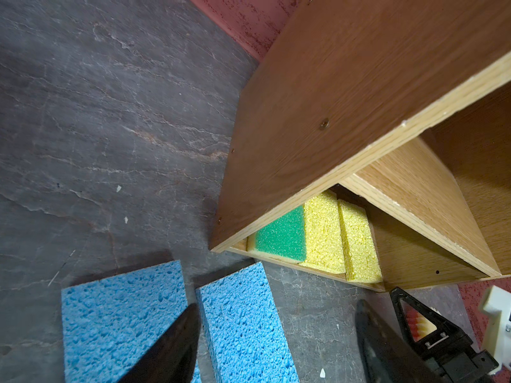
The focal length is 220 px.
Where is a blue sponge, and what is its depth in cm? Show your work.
Location: (245, 334)
Edge pixels: (208, 344), (280, 321)
Size in the image = √((280 − 208)² + (344 − 321)²) = 76 px
Actual size ≈ 7.6 cm
Depth = focal length × actual size / size in the image = 220 × 7.6 / 76 = 22.0 cm
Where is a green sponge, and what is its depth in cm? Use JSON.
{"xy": [279, 242], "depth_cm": 24.0}
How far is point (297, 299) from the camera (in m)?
0.28
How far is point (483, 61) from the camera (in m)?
0.07
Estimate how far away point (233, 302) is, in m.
0.21
